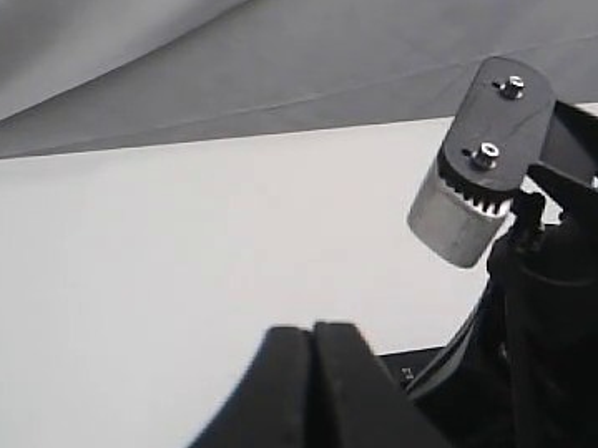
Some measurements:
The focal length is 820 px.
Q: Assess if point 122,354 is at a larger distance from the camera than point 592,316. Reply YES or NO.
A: YES.
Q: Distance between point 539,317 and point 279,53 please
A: 79.8 cm.
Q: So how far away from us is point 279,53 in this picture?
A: 100.9 cm.
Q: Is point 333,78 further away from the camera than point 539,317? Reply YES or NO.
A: YES.
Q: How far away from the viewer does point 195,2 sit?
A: 94.7 cm.
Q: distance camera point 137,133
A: 103.6 cm.
